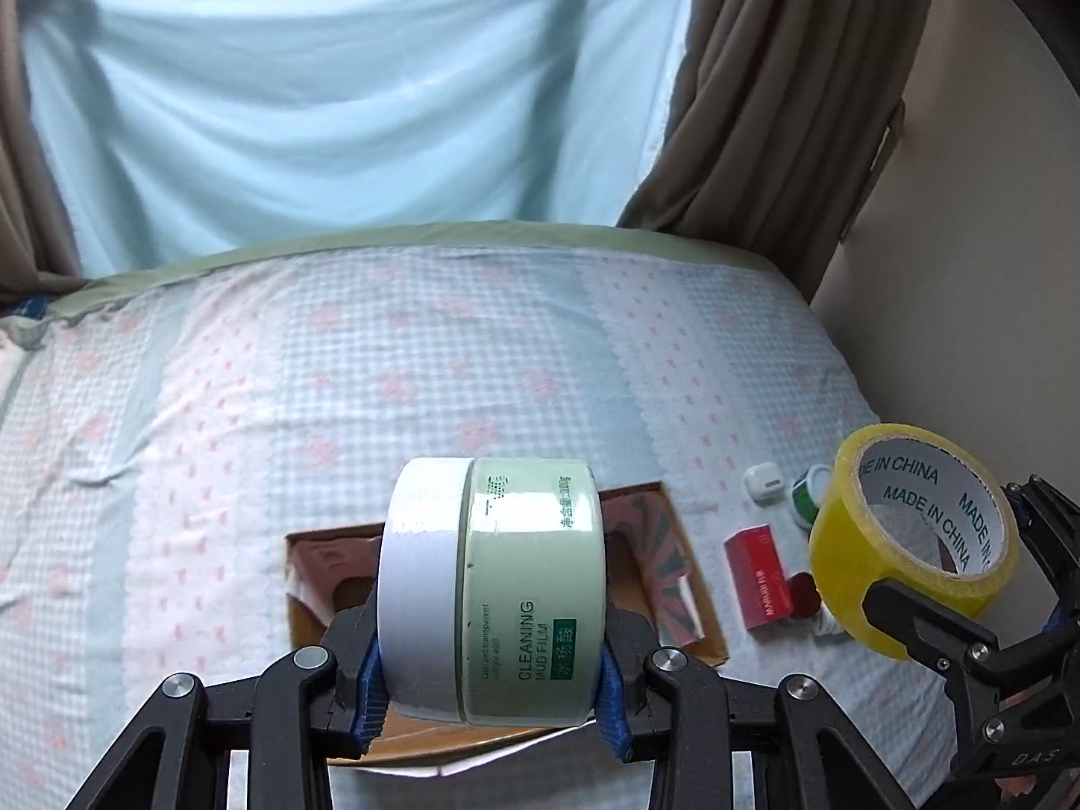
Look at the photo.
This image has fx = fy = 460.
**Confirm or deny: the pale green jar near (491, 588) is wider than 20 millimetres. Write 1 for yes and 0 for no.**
1

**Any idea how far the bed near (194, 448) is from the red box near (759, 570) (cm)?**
63.3 centimetres

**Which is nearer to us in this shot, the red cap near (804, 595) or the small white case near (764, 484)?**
the red cap

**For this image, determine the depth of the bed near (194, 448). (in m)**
0.451 metres

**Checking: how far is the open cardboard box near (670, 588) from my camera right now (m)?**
0.371 metres

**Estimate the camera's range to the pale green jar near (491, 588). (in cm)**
8.5 centimetres

